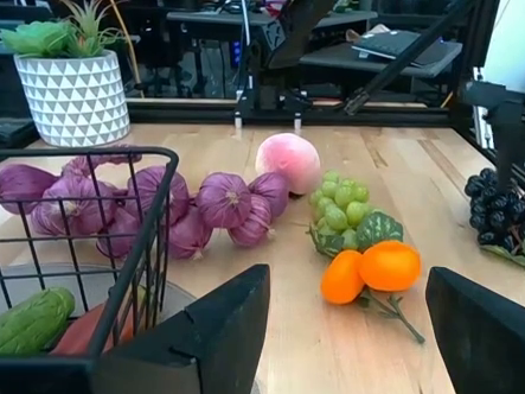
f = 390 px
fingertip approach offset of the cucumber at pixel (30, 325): 9.4 centimeters
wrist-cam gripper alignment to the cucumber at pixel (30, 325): left by 18.2 centimeters, down by 8.2 centimeters
